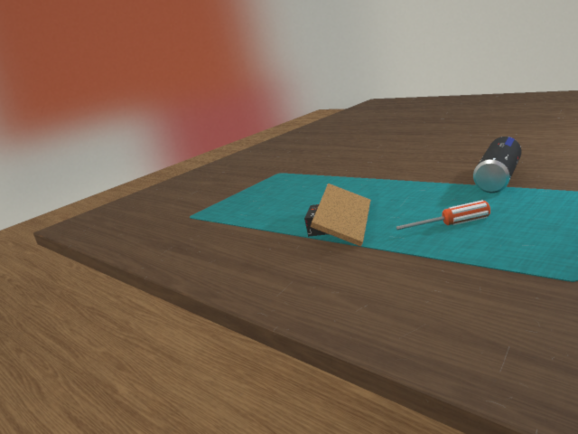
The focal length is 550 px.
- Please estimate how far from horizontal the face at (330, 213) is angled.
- 30 degrees.
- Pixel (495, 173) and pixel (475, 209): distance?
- 4.2 inches.
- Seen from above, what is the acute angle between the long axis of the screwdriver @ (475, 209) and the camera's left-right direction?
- 4 degrees.
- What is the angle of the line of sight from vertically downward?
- 70 degrees.
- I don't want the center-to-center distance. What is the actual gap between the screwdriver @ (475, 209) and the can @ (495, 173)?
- 3.1 inches.
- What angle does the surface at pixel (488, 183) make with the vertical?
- 0 degrees.
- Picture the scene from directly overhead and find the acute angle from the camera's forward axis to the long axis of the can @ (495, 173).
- 34 degrees.
